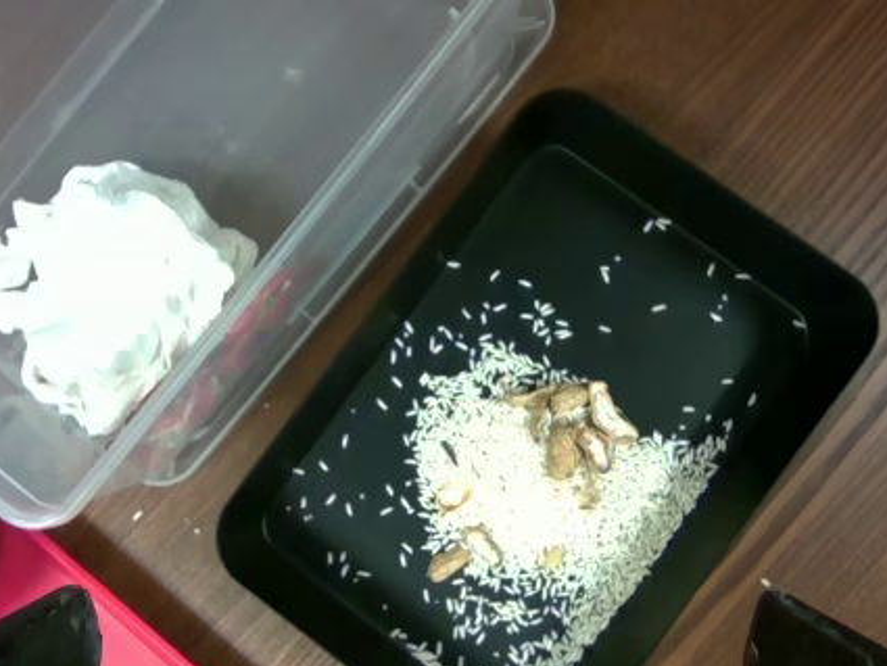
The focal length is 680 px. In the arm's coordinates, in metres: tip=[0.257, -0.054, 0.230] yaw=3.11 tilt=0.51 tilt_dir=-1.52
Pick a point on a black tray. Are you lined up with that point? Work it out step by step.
Black tray: at (579, 178)
Going straight down, the gripper lands at: (445, 485)
Error right in the image ≈ 0.066 m
Error up in the image ≈ 0.152 m
Image right, in the arm's axes = (cos(yaw), sin(yaw)) = (cos(3.11), sin(3.11)) = (-1.000, 0.032)
Image up, in the arm's axes = (-sin(yaw), cos(yaw)) = (-0.032, -1.000)
Move = error right × image right + error up × image up = 0.066 × (-1.000, 0.032) + 0.152 × (-0.032, -1.000) = (-0.071, -0.150) m
New position = tip + move = (0.257, -0.054) + (-0.071, -0.150) = (0.186, -0.204) m
Distance to move = √((-0.071)² + (-0.150)²) = 0.166 m
Lined up (within 0.02 m)? 0.166 ≥ 0.02, so no
